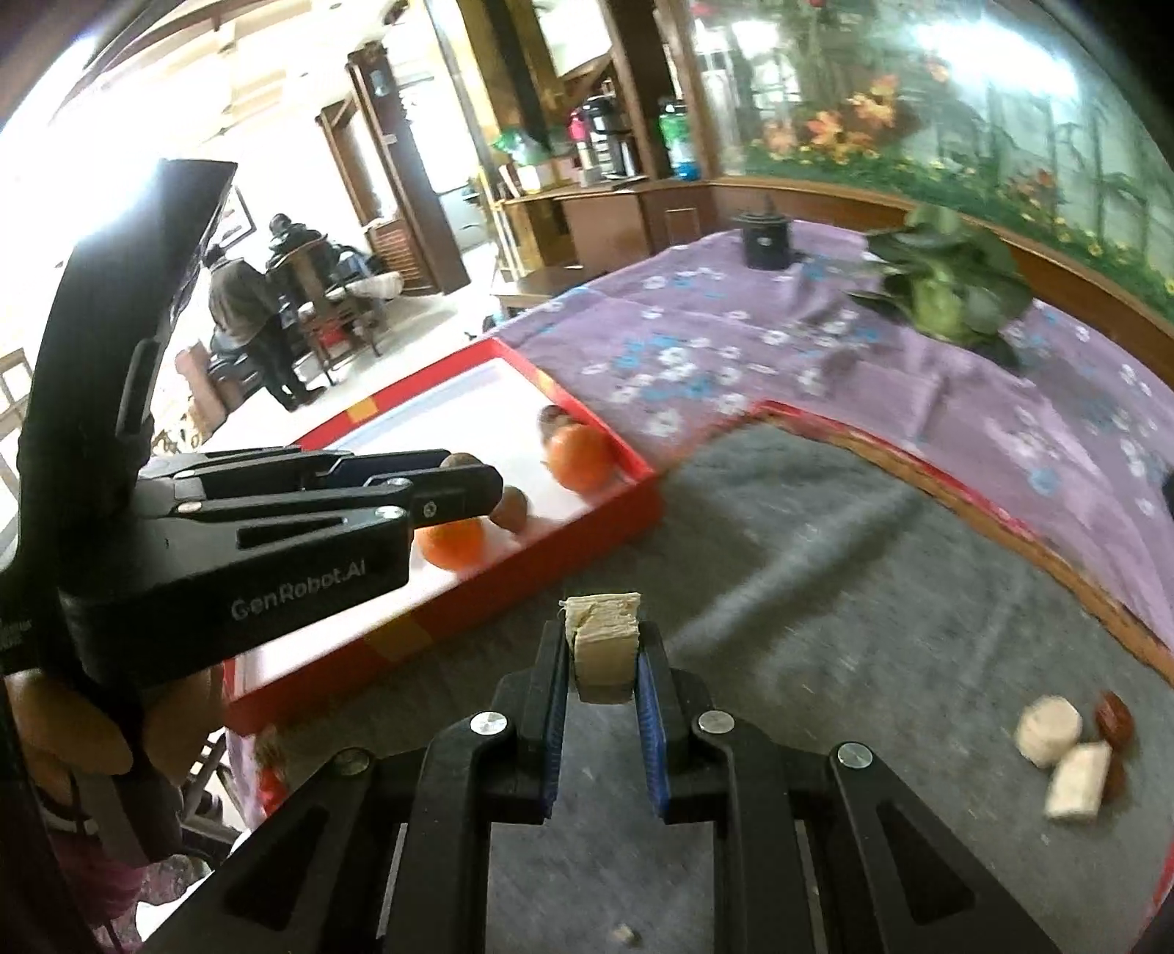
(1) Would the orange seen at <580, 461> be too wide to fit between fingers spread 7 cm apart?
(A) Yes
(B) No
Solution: (B)
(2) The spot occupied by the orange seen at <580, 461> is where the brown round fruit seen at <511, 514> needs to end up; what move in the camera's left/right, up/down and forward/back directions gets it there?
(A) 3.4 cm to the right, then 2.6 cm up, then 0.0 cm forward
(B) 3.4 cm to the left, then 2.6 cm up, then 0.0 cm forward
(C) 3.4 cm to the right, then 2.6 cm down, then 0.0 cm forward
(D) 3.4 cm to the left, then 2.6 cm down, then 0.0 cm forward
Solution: (A)
